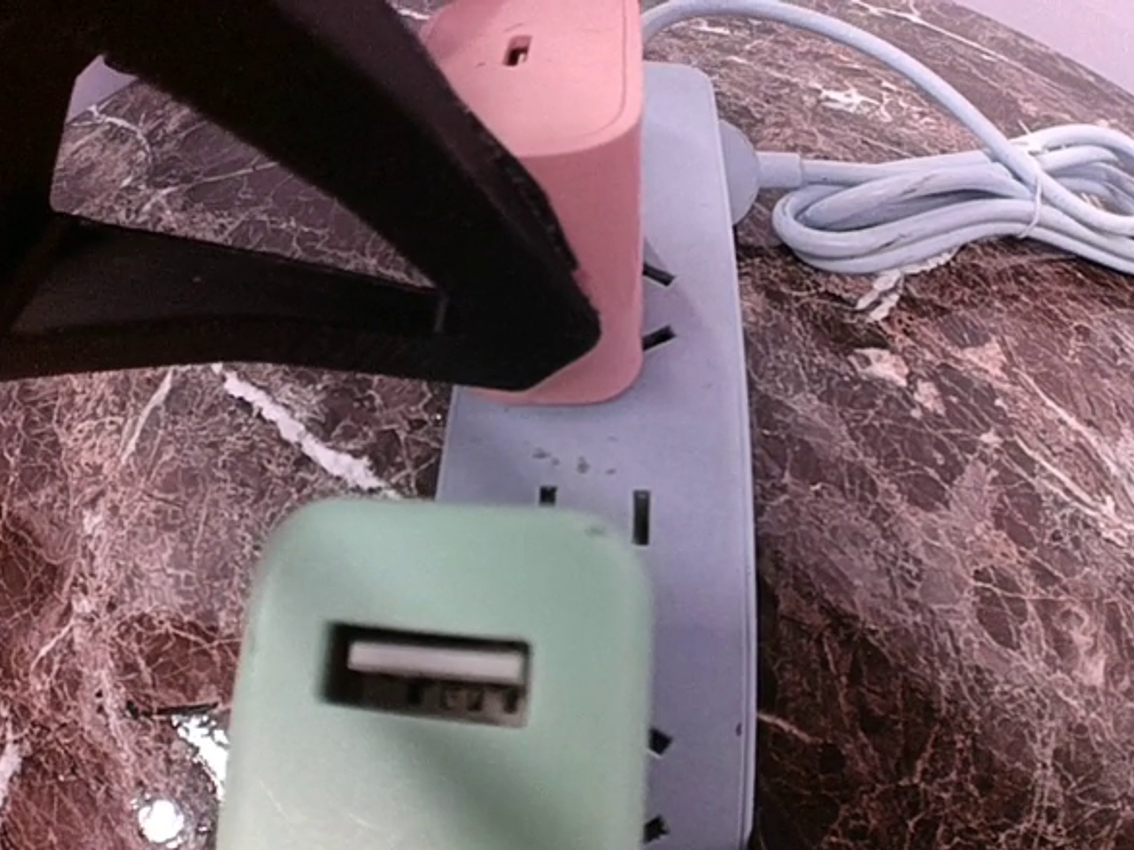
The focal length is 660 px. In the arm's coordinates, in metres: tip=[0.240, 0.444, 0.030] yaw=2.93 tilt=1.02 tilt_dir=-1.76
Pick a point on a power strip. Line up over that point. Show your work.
Power strip: pixel (655, 462)
Where the gripper would land: (579, 809)
Error right in the picture ≈ 0.013 m
Error up in the picture ≈ 0.042 m
Picture right, in the arm's axes = (cos(yaw), sin(yaw)) = (cos(2.93), sin(2.93)) = (-0.978, 0.210)
Picture up, in the arm's axes = (-sin(yaw), cos(yaw)) = (-0.210, -0.978)
Move = error right × picture right + error up × picture up = 0.013 × (-0.978, 0.210) + 0.042 × (-0.210, -0.978) = (-0.022, -0.038) m
Goal = tip + move = (0.240, 0.444) + (-0.022, -0.038) = (0.218, 0.406) m
Distance to move = √((-0.022)² + (-0.038)²) = 0.044 m
Lined up to begin with (within 0.02 m)? 0.044 ≥ 0.02, so no
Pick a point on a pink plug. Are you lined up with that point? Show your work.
Pink plug: pixel (543, 68)
Where the gripper would land: (579, 809)
Error right in the picture ≈ 0.001 m
Error up in the picture ≈ 0.061 m
Picture right, in the arm's axes = (cos(yaw), sin(yaw)) = (cos(2.93), sin(2.93)) = (-0.978, 0.210)
Picture up, in the arm's axes = (-sin(yaw), cos(yaw)) = (-0.210, -0.978)
Move = error right × picture right + error up × picture up = 0.001 × (-0.978, 0.210) + 0.061 × (-0.210, -0.978) = (-0.014, -0.059) m
Goal = tip + move = (0.240, 0.444) + (-0.014, -0.059) = (0.226, 0.385) m
Distance to move = √((-0.014)² + (-0.059)²) = 0.061 m
Lined up (within 0.02 m)? 0.061 ≥ 0.02, so no
